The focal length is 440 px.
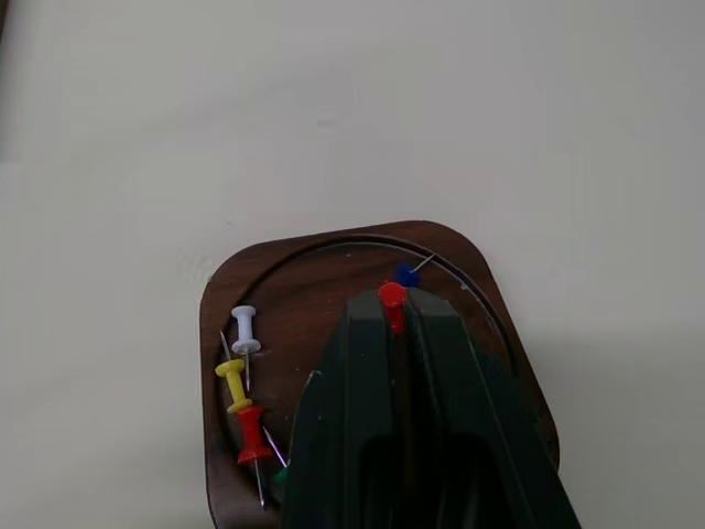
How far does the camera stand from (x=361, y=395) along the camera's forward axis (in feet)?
0.201

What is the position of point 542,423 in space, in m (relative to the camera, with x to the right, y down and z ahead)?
(0.054, 0.044, 0.118)

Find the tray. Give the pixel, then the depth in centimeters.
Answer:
[318,281], 13.3 centimeters

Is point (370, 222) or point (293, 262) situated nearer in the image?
point (293, 262)

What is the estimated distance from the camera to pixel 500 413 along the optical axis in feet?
0.199

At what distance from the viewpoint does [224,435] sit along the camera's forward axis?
11.3cm

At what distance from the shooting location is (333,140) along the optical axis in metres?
0.177

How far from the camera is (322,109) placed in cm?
18.6

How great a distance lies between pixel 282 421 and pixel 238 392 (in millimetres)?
14

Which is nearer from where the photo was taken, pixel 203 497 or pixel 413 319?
pixel 413 319

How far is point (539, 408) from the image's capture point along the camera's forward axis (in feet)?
0.388

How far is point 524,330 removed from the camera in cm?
14.6

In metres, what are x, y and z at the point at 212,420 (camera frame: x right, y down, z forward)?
(-0.036, 0.042, 0.115)

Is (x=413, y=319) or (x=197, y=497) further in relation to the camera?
(x=197, y=497)

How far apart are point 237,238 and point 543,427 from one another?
0.114m

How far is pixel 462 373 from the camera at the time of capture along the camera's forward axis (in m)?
0.066

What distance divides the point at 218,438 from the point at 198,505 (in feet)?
0.091
